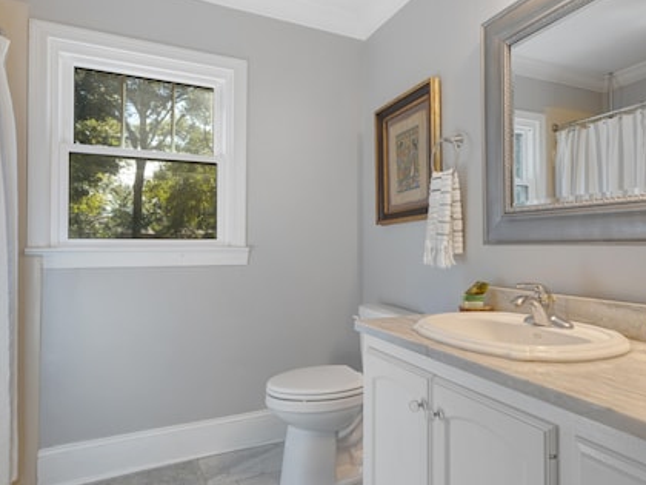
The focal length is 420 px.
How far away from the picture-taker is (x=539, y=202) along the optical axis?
1389 millimetres

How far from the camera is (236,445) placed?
231 cm

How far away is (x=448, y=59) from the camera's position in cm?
183

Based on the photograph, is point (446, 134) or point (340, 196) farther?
point (340, 196)

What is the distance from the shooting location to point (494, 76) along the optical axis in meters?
1.55

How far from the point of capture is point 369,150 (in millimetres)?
2521

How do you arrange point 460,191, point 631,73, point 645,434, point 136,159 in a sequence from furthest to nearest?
point 136,159 → point 460,191 → point 631,73 → point 645,434

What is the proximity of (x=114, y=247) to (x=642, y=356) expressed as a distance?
2133mm

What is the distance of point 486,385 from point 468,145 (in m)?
1.12

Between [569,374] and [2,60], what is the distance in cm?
223

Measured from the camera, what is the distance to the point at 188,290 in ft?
7.40

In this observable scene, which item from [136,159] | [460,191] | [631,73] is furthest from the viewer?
[136,159]

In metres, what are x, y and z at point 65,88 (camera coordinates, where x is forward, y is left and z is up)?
(2.13, 1.18, 0.71)

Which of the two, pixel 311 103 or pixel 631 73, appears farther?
pixel 311 103

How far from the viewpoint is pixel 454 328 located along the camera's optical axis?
49.6 inches

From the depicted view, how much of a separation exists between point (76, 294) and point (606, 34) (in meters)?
2.34

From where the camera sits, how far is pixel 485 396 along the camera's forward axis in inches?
34.7

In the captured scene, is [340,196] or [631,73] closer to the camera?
[631,73]

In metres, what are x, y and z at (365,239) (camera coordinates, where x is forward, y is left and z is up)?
(2.55, -0.27, 0.02)

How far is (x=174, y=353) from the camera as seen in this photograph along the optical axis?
2.23 meters

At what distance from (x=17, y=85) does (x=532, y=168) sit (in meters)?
2.16

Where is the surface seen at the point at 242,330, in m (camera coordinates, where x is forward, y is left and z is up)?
(2.34, 0.42, -0.47)

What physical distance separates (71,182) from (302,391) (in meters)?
1.47
